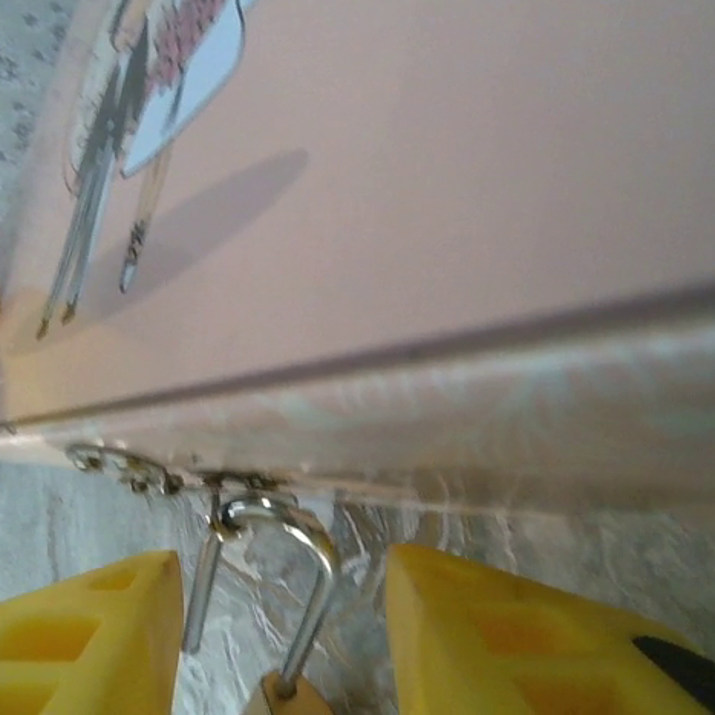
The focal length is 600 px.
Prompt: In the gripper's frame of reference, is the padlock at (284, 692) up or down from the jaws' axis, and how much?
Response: 5.1 centimeters down

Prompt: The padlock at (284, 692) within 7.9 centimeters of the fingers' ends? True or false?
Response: true

